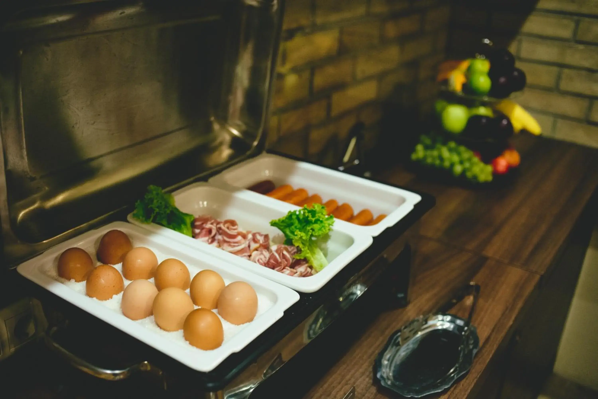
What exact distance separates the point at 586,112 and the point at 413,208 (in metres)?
1.23

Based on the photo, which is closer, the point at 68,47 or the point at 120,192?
the point at 68,47

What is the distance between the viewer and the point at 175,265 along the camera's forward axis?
797 mm

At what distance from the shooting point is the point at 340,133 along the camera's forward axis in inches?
64.7

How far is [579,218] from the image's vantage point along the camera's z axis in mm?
1479

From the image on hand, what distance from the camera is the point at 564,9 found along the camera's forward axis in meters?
1.86

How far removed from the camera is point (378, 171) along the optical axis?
1.70 m

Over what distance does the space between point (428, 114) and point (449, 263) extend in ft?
3.36

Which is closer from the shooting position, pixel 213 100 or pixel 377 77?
pixel 213 100

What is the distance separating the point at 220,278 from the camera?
0.79 meters

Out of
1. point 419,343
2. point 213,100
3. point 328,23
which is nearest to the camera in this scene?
point 419,343

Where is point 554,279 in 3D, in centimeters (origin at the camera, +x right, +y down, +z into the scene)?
(65, 20, 141)

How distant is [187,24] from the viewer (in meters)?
1.00

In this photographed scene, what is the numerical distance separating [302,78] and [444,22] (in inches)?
36.9

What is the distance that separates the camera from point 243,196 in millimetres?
1058

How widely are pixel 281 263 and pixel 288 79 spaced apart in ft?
2.01

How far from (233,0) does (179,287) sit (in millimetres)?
568

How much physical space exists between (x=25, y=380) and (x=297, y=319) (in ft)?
1.51

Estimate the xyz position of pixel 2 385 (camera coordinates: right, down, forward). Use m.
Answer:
(-0.46, 0.29, 0.85)

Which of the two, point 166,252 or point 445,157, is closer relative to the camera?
point 166,252

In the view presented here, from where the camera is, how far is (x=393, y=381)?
0.88 m

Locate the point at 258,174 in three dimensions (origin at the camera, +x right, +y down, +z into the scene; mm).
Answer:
(-87, -54, 1210)

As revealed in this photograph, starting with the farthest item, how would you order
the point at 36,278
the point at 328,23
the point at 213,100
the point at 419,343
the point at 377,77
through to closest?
the point at 377,77 → the point at 328,23 → the point at 213,100 → the point at 419,343 → the point at 36,278
